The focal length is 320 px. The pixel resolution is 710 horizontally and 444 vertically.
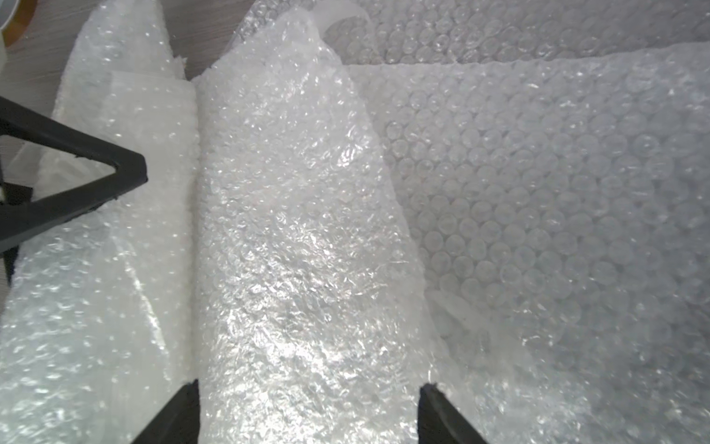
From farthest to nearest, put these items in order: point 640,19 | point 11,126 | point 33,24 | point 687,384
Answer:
1. point 33,24
2. point 640,19
3. point 687,384
4. point 11,126

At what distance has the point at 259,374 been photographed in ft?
0.543

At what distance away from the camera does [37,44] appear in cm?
32.8

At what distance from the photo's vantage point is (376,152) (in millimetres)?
178

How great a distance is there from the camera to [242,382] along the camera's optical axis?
0.547ft

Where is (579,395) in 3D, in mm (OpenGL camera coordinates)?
(97, -71, -153)

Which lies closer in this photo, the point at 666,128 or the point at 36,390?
the point at 36,390

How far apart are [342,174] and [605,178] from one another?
0.123m

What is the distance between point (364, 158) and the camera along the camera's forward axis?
177 millimetres

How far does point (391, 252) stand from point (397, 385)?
0.197 feet

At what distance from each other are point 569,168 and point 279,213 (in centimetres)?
14.8

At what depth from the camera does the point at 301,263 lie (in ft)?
0.558

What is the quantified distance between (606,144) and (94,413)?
0.268 meters

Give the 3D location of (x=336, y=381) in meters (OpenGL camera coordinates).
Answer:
(-0.010, -0.075, -0.160)

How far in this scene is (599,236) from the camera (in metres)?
0.160

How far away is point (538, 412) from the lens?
6.07 inches

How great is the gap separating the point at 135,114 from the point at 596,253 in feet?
0.828

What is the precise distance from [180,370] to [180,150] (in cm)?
12.0

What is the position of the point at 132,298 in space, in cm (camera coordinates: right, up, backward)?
(-11.7, -3.8, -15.2)

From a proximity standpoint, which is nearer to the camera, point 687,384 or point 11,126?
point 11,126

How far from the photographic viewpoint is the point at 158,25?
20.0 centimetres

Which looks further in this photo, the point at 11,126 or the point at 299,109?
the point at 299,109

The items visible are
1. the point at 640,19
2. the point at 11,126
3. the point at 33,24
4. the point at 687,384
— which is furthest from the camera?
the point at 33,24
